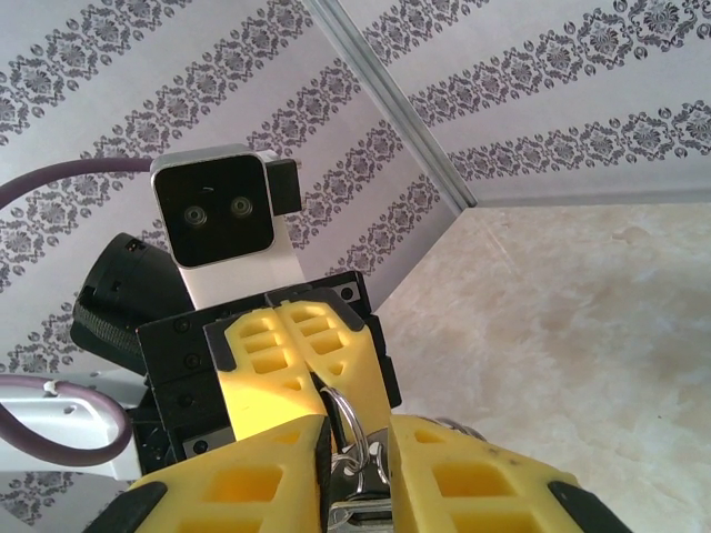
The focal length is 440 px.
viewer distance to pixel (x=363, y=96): 80.5 centimetres
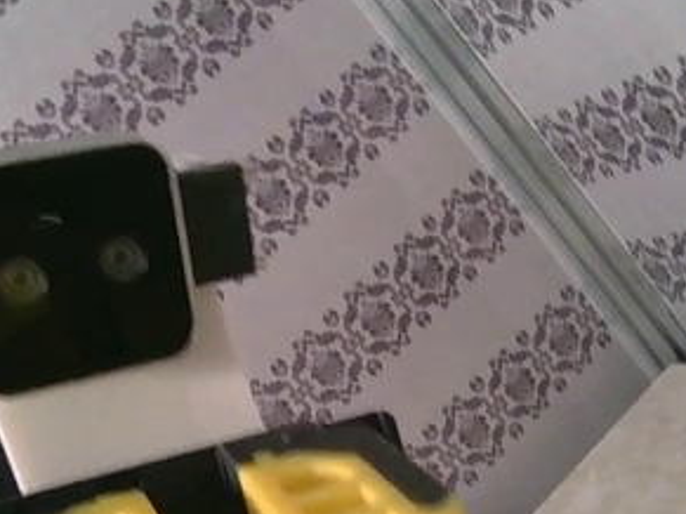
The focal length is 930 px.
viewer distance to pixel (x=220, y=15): 76.0 centimetres
